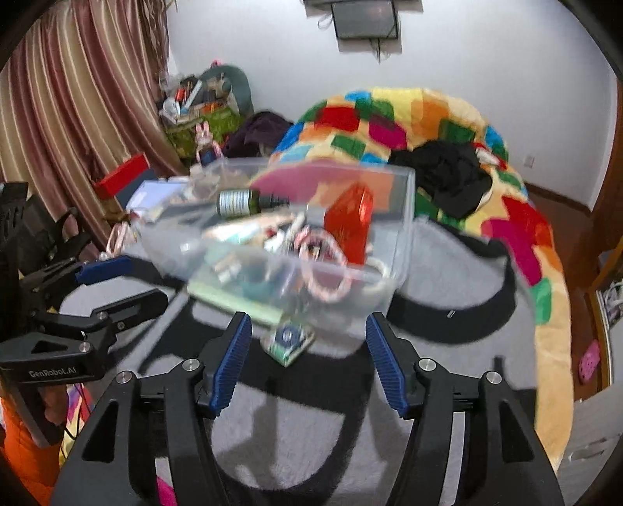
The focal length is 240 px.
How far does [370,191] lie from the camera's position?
24.7cm

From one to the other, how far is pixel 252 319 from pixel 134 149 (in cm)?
193.2

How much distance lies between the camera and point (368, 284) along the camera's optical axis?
5.10 inches

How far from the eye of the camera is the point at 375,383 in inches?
5.81

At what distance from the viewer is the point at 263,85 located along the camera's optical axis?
4.877 feet

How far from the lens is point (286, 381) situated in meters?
0.155

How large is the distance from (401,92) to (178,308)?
92.7 cm

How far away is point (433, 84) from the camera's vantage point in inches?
43.30

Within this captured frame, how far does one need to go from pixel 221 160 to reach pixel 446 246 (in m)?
0.307

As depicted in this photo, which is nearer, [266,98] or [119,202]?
[119,202]

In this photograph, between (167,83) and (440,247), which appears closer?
(440,247)

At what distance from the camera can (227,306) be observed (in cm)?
19.7

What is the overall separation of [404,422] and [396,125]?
84.1cm

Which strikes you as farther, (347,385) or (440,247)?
(440,247)

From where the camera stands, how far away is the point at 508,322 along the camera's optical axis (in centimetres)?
15.5

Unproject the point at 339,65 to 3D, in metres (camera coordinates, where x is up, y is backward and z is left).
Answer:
(1.309, -1.234, -0.225)

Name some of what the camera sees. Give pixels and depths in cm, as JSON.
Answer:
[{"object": "small square packet", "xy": [288, 343], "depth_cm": 16.6}]

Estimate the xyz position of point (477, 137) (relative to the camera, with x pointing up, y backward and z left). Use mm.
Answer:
(432, -612, -611)
